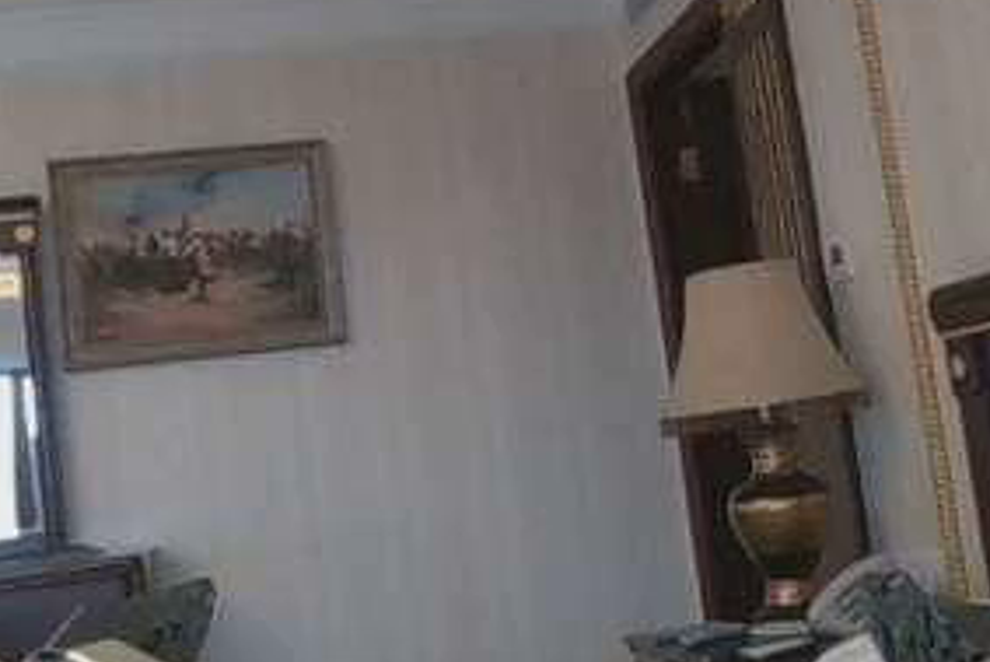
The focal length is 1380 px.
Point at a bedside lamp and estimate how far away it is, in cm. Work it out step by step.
Pixel: (757, 355)
Endpoints: (693, 275), (824, 519)
Size in pixels = √((824 - 693)² + (519 - 275)²) = 277 px
True size ≈ 55.4 cm
Depth = focal length × true size / size in pixels = 1380 × 55.4 / 277 = 276.0 cm
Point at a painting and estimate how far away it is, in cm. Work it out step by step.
Pixel: (190, 250)
Endpoints: (61, 266), (333, 241)
Size in pixels = √((333 - 61)² + (266 - 241)²) = 273 px
True size ≈ 76.9 cm
Depth = focal length × true size / size in pixels = 1380 × 76.9 / 273 = 388.7 cm
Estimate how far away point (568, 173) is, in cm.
415.4
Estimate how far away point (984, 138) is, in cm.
229.8
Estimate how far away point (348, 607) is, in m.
3.860
